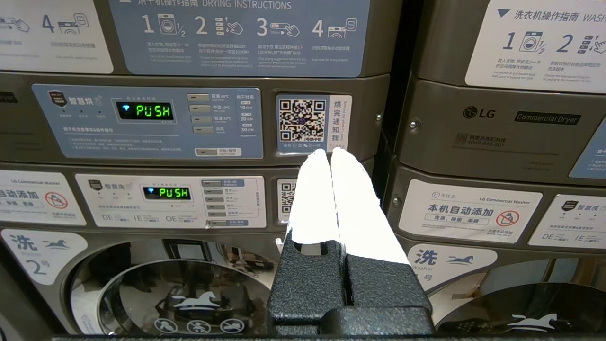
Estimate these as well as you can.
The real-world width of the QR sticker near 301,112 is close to 6 cm.
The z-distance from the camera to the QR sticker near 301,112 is 41 cm.
